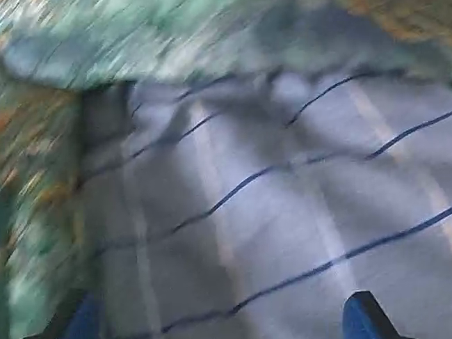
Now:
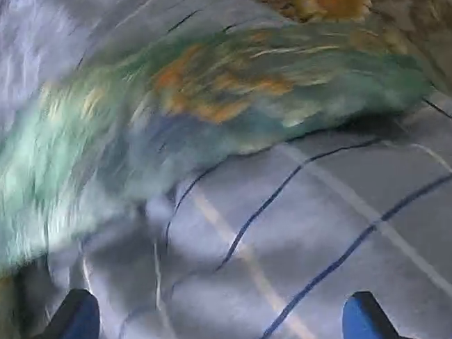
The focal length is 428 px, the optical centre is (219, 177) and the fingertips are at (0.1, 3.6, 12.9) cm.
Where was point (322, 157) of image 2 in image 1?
out of view
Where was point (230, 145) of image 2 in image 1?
[405, 62]
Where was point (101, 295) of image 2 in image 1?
[219, 142]
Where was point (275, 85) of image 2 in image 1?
out of view
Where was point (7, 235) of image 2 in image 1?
[100, 48]
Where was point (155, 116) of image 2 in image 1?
[332, 5]
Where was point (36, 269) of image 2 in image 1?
[107, 99]
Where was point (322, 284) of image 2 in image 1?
out of view
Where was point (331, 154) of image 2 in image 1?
out of view
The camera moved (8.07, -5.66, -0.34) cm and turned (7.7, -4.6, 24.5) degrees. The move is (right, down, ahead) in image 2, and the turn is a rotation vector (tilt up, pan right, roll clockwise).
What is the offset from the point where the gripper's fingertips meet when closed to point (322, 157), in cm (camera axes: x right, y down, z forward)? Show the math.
Same point in image 1: out of view, so can't triangulate
Depth by eye: about 18.4 cm
Right of the camera = (x - centre x) * depth / focal length = (322 - 219) * 18.4 / 428 = 4.4 cm
Down from the camera = (y - centre y) * depth / focal length = (157 - 177) * 18.4 / 428 = -0.9 cm
From the fingertips = (right, down, depth) - fingertips = (4.4, -0.9, 18.4) - (0.1, 3.6, 12.9) = (4.3, -4.5, 5.5) cm
Between the fingers? no
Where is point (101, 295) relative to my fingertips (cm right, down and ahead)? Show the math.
Same point in image 1: (219, 142)
Lens distortion: small
With the camera's turn undone = (219, 142) rotated by (-7.7, 4.6, -24.5) degrees = (250, 194)
Shift in x = 250 - 101 = 149 px
Pixels from centre = 250 - 219 = 31 px
Depth = (focal length * move right - pixels from centre * move ahead) / shift = (428 * 8.07 - 31 * (-0.34)) / 149 = (3453.96 - (-10.54)) / 149 = 3464.5 / 149 = 23.3 cm
Right of the camera: about -6.8 cm
Down from the camera: about 6.8 cm
From the fingertips = (right, down, depth) - fingertips = (-6.8, 6.8, 23.3) - (0.1, 3.6, 12.9) = (-6.9, 3.2, 10.4) cm
Between the fingers? no
